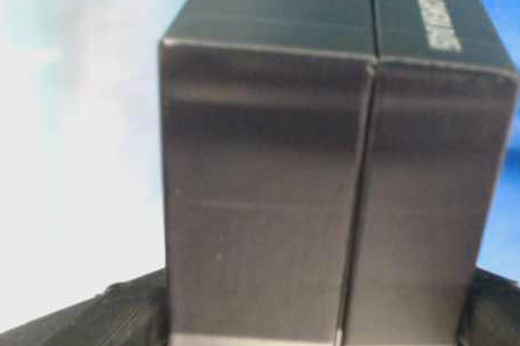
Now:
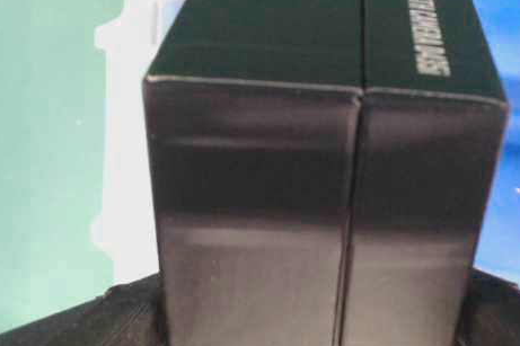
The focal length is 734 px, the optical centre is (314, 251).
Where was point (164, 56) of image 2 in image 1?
moved
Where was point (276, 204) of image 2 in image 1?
moved
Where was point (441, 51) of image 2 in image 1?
moved
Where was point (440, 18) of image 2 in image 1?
moved
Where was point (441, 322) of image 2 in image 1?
moved
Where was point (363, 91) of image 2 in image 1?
moved
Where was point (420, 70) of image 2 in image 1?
moved
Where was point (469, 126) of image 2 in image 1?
moved
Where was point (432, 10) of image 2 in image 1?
moved
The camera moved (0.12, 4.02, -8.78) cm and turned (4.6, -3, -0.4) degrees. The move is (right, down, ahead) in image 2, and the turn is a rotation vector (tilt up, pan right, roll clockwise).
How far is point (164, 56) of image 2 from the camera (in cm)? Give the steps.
In image 1: it moved, so can't triangulate
Depth: about 9.9 cm
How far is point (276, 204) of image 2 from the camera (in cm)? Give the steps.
In image 1: it moved, so can't triangulate
Depth: about 10.5 cm
